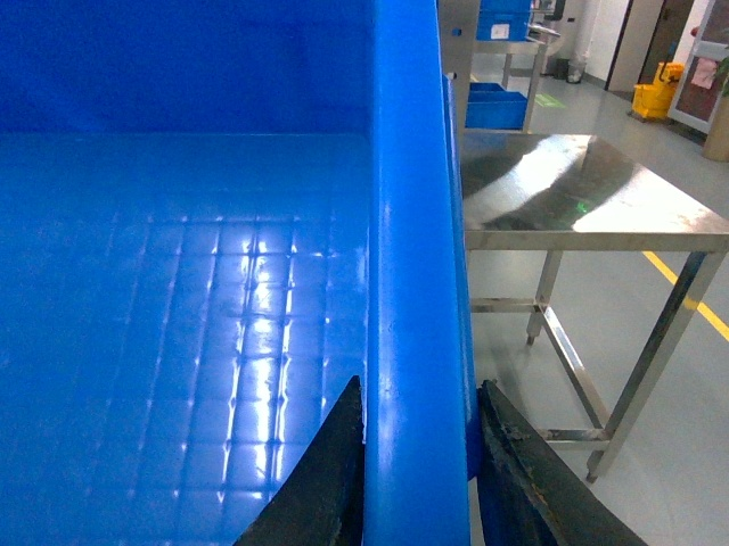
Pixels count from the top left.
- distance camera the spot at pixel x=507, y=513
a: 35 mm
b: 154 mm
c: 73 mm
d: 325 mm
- c: 73 mm
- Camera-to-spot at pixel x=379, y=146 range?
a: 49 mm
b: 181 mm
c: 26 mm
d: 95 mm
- d: 95 mm
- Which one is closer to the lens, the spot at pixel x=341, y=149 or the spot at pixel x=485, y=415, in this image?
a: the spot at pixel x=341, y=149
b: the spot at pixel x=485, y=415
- b: the spot at pixel x=485, y=415
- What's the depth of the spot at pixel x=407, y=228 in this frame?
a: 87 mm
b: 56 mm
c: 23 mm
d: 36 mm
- a: 87 mm
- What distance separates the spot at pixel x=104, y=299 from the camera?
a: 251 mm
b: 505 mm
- a: 251 mm
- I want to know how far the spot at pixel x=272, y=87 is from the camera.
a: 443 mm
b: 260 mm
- b: 260 mm
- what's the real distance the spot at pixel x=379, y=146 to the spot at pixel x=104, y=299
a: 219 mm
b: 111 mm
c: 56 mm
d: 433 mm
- a: 219 mm
